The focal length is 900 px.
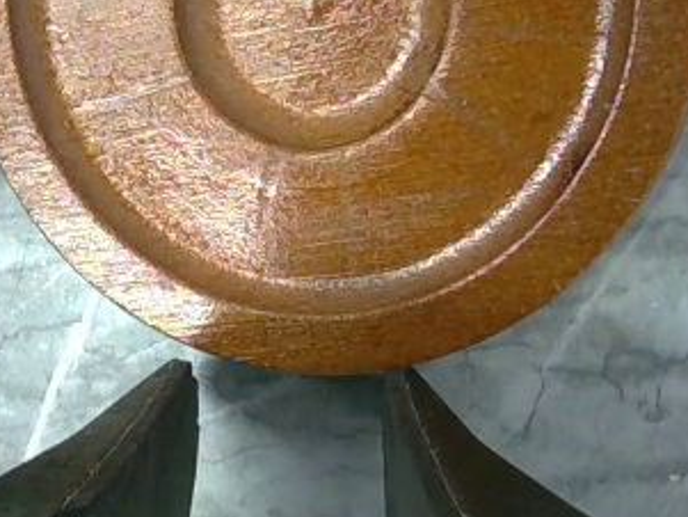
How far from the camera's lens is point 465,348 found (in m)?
0.148

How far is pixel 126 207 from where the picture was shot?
0.141 m

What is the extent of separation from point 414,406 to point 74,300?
0.069 metres

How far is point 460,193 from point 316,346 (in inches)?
1.26

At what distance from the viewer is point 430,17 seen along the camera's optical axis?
0.131 m

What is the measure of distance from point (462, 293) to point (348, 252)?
1.8 cm

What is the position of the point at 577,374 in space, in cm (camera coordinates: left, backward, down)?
(-3.7, -14.6, 1.9)

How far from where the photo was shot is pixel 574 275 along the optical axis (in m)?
0.132

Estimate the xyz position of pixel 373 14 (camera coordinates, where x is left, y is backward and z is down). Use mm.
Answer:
(-4, -133, -36)

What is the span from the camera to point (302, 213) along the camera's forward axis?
5.45 inches

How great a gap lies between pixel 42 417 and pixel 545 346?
9.1 cm

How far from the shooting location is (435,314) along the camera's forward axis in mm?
135

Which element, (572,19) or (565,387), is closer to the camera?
(572,19)

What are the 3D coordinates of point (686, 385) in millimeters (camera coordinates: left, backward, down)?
(-54, -143, 20)

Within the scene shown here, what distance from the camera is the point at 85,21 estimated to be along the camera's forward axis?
0.447 feet

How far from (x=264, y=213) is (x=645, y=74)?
0.058 metres

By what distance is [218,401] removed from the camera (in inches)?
6.20

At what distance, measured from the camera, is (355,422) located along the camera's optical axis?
15.4 cm
